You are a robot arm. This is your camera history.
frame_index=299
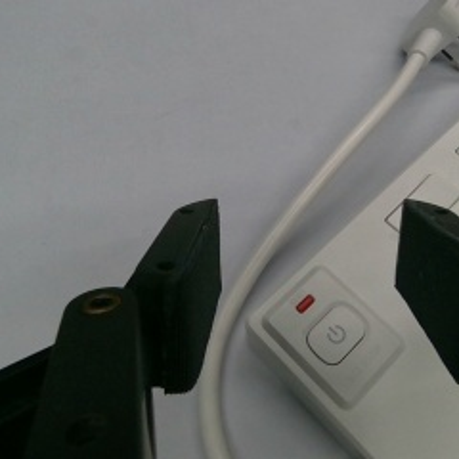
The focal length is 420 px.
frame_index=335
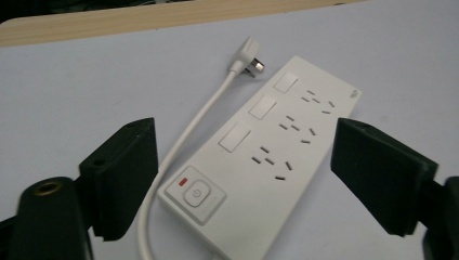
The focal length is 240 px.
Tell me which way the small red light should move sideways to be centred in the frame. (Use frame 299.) Left
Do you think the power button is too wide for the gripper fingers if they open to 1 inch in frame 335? No
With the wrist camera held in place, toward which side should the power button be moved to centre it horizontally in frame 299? Left
